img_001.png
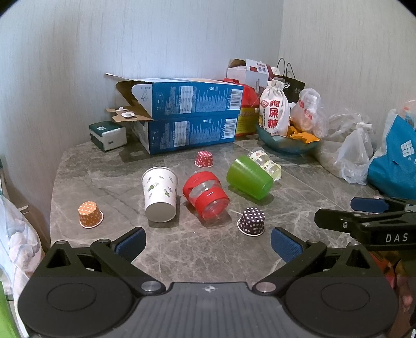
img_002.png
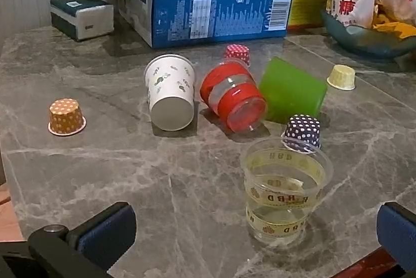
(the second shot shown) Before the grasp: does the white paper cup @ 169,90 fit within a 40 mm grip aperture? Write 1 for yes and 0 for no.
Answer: 0
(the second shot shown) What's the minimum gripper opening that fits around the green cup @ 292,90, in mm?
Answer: From the image, the width of the green cup @ 292,90 is estimated at 85 mm.
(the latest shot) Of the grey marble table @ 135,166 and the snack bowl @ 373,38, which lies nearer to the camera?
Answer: Out of the grey marble table @ 135,166 and the snack bowl @ 373,38, closest to the camera is the grey marble table.
